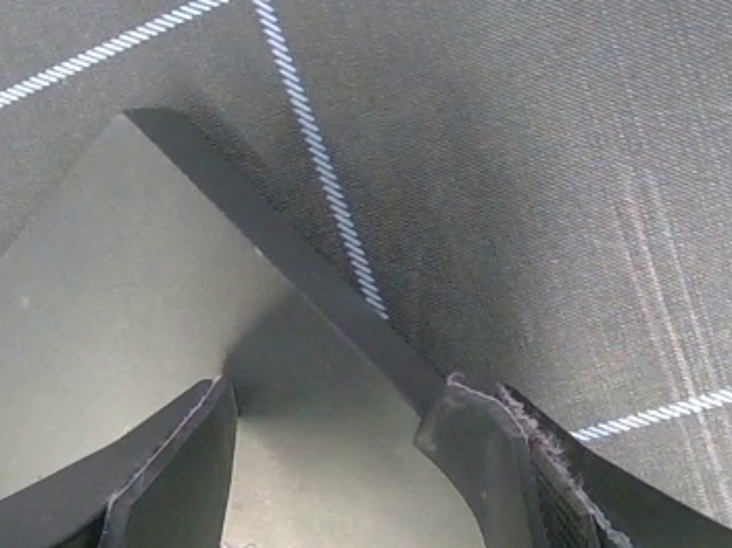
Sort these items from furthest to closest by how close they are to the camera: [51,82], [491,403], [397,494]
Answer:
1. [51,82]
2. [397,494]
3. [491,403]

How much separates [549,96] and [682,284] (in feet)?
0.145

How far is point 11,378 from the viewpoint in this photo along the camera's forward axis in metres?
0.164

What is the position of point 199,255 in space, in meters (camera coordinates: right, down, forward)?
(-0.031, -0.003, 0.150)

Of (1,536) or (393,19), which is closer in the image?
(1,536)

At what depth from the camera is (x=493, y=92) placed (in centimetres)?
15.7

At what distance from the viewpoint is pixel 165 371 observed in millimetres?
156

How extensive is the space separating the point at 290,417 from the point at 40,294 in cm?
5.4

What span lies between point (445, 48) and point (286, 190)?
0.138 feet

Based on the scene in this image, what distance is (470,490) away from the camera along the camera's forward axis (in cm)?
14.4

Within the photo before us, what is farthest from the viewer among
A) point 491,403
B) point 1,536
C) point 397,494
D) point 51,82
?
point 51,82

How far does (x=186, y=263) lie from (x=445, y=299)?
0.052 metres

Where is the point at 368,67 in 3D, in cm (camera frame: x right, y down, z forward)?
(0.0, -4.0, 16.0)

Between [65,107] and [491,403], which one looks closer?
[491,403]

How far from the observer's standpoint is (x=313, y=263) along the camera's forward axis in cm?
16.2

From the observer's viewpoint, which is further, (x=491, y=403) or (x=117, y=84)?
(x=117, y=84)

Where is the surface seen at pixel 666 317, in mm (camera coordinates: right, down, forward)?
(59, 9, 159)

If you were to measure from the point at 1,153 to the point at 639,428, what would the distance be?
148 millimetres

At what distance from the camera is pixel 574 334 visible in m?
0.163

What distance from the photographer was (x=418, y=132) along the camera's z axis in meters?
0.161

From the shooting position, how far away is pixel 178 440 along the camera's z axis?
108mm

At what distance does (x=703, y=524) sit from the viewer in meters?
0.084
